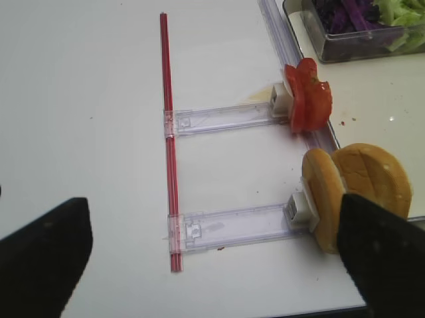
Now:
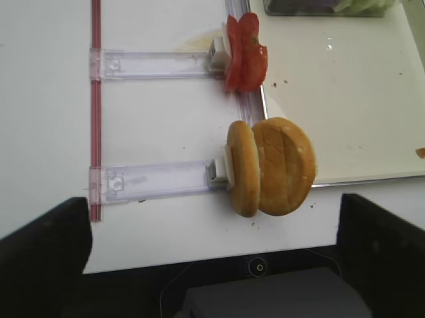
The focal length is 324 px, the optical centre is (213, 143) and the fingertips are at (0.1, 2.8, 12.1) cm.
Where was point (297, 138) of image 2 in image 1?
[380, 156]
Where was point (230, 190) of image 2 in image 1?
[314, 229]
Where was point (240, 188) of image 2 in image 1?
[326, 216]
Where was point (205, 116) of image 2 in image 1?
[275, 160]
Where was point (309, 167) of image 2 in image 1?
[402, 185]
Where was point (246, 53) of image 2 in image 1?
[308, 94]
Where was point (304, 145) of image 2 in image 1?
[390, 161]
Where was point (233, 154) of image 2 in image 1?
[311, 186]
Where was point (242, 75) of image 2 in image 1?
[307, 115]
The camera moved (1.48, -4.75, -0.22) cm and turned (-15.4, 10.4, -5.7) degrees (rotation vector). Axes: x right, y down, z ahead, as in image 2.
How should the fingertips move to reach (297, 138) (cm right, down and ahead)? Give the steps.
Match in image 1: (380, 156)
Lens distortion: small
Corrected for the turn = (380, 156) rotated by (15.4, -10.4, 5.7) degrees = (316, 83)
Shift in y = 83 - 138 = -55 px
Pixels from centre = 83 - 143 = -60 px
Depth = (focal length * move down - pixels from centre * move ahead) / shift = (324 * (-4.75) - (-60) * (-0.22)) / (-55) = (-1539 - 13.2) / (-55) = -1552.2 / (-55) = 28.2 cm
Right of the camera = (x - centre x) * depth / focal length = (297 - 213) * 28.2 / 324 = 7.3 cm
Down from the camera = (y - centre y) * depth / focal length = (138 - 143) * 28.2 / 324 = -0.4 cm
From the fingertips = (right, down, depth) - fingertips = (7.3, -0.4, 28.2) - (0.1, 2.8, 12.1) = (7.2, -3.2, 16.1) cm
Between the fingers? no
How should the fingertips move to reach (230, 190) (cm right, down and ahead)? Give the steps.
Match in image 1: (314, 229)
Lens distortion: small
Corrected for the turn = (314, 229) rotated by (15.4, -10.4, 5.7) degrees = (246, 144)
Shift in y = 144 - 190 = -46 px
Pixels from centre = 144 - 143 = 1 px
Depth = (focal length * move down - pixels from centre * move ahead) / shift = (324 * (-4.75) - 1 * (-0.22)) / (-46) = (-1539 - (-0.22)) / (-46) = -1538.78 / (-46) = 33.5 cm
Right of the camera = (x - centre x) * depth / focal length = (230 - 213) * 33.5 / 324 = 1.8 cm
Down from the camera = (y - centre y) * depth / focal length = (190 - 143) * 33.5 / 324 = 4.9 cm
From the fingertips = (right, down, depth) - fingertips = (1.8, 4.9, 33.5) - (0.1, 2.8, 12.1) = (1.7, 2.1, 21.4) cm
Between the fingers? no
